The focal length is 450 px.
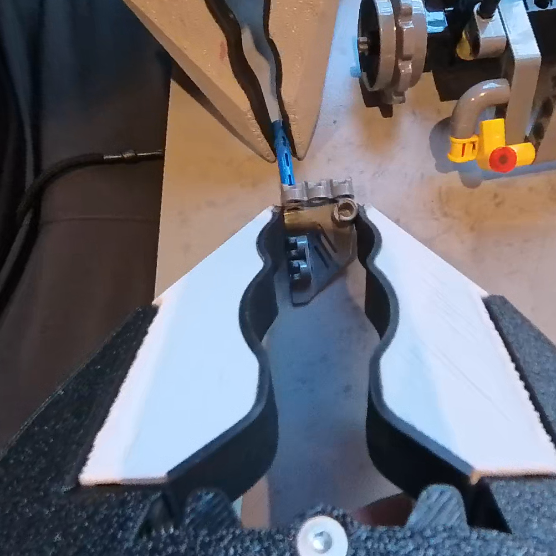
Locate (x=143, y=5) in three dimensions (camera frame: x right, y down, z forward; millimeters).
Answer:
(-35, -74, 122)

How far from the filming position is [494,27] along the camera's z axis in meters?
0.12

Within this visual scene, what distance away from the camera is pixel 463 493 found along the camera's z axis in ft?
0.20

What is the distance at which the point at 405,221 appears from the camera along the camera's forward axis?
0.15 metres

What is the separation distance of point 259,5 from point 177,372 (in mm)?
156

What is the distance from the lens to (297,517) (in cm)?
13.9

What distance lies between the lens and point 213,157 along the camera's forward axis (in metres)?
0.16

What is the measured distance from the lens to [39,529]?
0.202 ft

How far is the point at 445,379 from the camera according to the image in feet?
0.25

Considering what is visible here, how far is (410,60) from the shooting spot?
0.435 ft

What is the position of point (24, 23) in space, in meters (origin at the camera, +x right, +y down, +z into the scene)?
(-0.152, -0.157, 0.286)

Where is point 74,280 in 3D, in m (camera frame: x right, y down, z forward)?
(-0.105, 0.000, 0.250)

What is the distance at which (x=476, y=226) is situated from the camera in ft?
0.49
